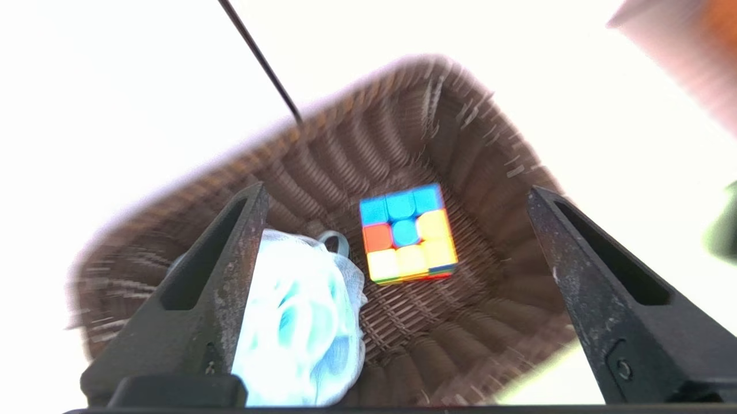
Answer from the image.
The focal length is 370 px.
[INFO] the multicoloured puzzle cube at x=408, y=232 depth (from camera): 24.7 centimeters
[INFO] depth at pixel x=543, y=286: 23.8 centimeters
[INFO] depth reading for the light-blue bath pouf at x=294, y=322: 20.8 centimeters
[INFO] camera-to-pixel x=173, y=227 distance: 26.2 centimeters
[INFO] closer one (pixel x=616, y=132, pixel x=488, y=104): Pixel x=488, y=104
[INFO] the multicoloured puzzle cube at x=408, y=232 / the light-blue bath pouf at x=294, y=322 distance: 9.2 centimeters
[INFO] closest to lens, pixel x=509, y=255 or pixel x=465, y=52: Pixel x=509, y=255
